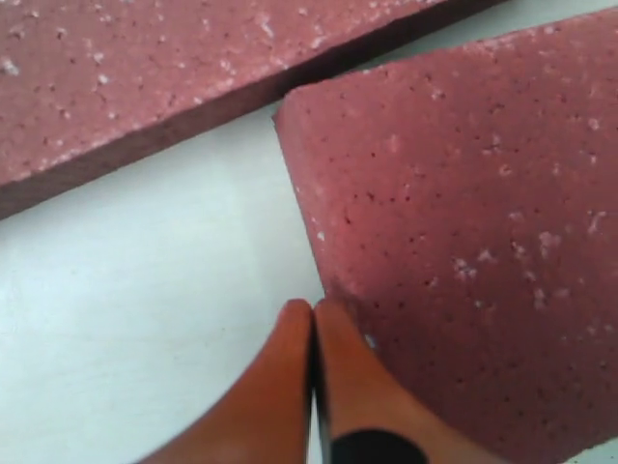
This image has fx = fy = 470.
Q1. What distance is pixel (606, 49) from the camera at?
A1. 12.8 cm

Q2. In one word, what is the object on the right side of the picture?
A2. Brick

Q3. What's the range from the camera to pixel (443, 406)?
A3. 11.7 cm

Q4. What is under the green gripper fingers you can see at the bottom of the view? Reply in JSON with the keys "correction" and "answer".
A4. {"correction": "The gripper fingers are orange, not green.", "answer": "a pale, whitish surface and part of a reddish block"}

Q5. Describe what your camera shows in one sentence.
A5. Two speckled, dark red bricks lie close together on a pale surface, with the orange tips of a gripper at the bottom of the view.

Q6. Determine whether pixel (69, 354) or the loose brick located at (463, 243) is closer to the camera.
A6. The loose brick located at (463, 243)

